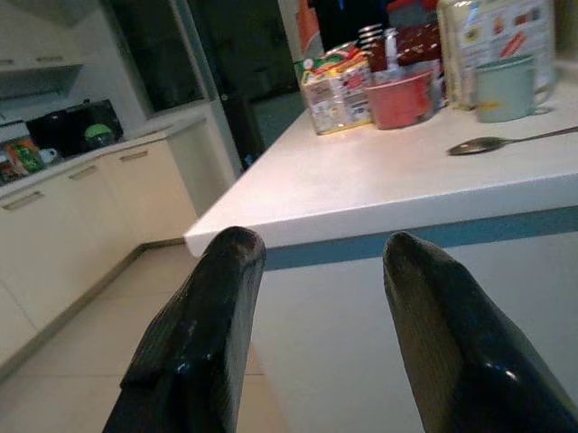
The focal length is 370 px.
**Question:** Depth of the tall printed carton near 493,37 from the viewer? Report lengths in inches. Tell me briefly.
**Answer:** Roughly 23.5 inches from the viewpoint.

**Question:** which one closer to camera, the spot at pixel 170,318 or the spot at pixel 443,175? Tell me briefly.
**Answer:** The spot at pixel 170,318, I think.

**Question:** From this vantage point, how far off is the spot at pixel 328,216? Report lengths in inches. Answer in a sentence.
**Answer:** The camera is 16.4 inches from the spot at pixel 328,216.

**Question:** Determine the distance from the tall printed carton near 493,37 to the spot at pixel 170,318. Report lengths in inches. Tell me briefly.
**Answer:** Looks like 27.8 inches.

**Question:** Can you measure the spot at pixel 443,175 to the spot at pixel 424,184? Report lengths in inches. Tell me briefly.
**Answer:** Looks like 1.2 inches.

